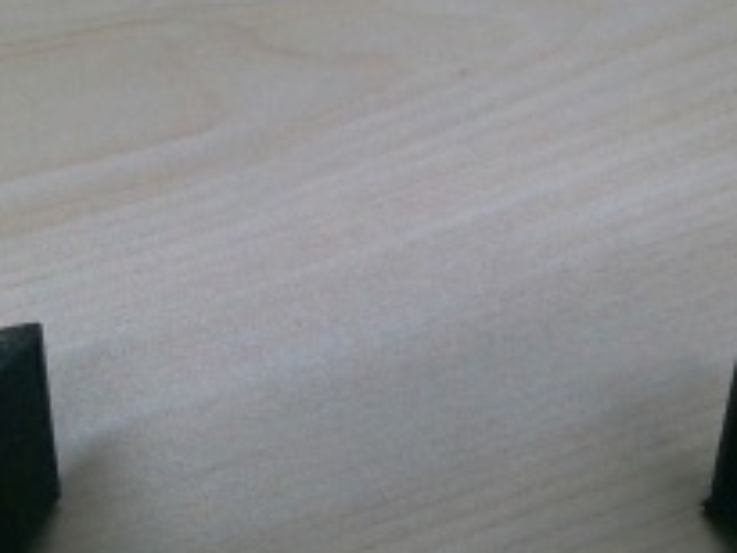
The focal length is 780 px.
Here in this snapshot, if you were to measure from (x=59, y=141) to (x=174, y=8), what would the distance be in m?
0.04

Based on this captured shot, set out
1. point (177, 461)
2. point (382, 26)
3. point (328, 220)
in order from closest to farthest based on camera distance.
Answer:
point (177, 461) → point (328, 220) → point (382, 26)

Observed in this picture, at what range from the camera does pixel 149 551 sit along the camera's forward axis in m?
0.09

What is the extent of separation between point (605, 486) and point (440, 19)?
0.287ft

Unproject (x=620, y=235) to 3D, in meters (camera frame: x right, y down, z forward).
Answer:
(0.038, -0.006, 0.122)

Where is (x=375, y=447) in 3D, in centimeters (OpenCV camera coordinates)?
(0.1, 2.3, 10.2)

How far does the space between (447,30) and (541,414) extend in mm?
74

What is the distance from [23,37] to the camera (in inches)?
5.46

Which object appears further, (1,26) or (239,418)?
(1,26)

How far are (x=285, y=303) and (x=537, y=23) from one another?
0.07 metres

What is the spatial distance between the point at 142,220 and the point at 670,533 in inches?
3.38

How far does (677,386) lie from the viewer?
0.357ft

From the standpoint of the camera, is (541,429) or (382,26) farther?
(382,26)

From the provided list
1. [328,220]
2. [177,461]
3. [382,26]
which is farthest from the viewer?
[382,26]

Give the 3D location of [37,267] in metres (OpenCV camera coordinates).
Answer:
(-0.050, -0.001, 0.114)

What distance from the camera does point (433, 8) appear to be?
0.480ft

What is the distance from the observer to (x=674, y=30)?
0.15 metres

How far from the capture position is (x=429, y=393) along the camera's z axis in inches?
4.18

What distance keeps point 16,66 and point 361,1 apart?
0.06m

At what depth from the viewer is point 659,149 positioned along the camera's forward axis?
0.13m

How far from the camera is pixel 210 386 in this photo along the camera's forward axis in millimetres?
105

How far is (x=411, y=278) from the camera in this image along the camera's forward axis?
0.12 m

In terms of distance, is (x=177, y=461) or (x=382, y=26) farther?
(x=382, y=26)
